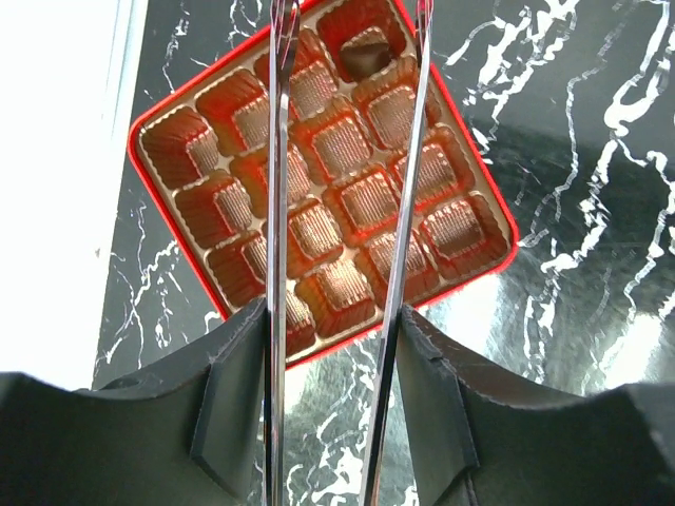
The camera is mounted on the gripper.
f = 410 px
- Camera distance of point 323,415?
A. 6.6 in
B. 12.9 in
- B. 12.9 in
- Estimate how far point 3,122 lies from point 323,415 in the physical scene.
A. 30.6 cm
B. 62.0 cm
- A. 30.6 cm
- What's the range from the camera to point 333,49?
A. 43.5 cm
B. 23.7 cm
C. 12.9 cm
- B. 23.7 cm
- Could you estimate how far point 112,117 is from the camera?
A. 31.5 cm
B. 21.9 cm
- A. 31.5 cm
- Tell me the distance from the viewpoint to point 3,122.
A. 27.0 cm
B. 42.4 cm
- A. 27.0 cm
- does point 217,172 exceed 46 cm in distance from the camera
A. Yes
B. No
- B. No
